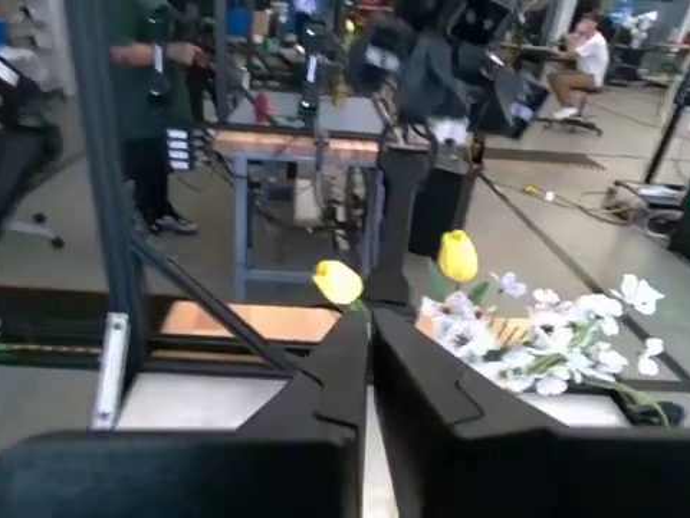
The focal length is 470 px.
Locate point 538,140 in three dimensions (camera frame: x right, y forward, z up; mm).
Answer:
(2107, 5244, 1301)

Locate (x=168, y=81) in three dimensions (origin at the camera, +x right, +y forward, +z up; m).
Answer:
(-0.720, 1.853, 0.725)

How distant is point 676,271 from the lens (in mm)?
2991

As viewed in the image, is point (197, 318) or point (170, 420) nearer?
point (170, 420)

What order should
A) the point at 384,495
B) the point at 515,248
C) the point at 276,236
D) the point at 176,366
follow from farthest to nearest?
the point at 515,248 → the point at 276,236 → the point at 176,366 → the point at 384,495

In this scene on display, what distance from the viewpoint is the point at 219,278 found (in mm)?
2394

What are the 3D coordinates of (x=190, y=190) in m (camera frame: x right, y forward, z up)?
(-1.144, 3.376, 0.504)

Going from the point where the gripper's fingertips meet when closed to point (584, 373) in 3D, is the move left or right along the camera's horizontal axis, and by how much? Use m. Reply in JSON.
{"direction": "right", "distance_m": 0.194}

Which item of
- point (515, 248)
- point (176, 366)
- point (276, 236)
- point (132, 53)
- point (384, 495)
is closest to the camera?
point (384, 495)

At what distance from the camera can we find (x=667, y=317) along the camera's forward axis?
252.4cm

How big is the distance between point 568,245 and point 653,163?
152.4cm

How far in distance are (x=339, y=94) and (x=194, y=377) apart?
210.7 centimetres

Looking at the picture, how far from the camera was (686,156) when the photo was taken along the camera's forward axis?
3.830 m

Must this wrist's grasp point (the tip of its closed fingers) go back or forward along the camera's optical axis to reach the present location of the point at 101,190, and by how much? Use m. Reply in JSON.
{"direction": "forward", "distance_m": 0.431}

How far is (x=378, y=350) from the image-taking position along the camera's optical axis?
9.5cm

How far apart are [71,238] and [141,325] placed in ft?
7.811

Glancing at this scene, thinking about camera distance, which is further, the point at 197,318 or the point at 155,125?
the point at 155,125

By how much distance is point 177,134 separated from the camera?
75.29 inches

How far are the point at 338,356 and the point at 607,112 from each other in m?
6.555

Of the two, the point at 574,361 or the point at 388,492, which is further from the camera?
the point at 388,492

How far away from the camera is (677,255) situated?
3.192m

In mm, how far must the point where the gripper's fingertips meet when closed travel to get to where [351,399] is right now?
43

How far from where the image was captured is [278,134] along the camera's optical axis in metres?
1.900

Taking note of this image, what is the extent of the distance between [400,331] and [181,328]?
73.7 cm

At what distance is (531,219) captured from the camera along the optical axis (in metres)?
3.487

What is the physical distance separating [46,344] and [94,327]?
71 mm

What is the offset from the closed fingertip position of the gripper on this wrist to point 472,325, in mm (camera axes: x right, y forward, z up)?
(86, 229, -29)
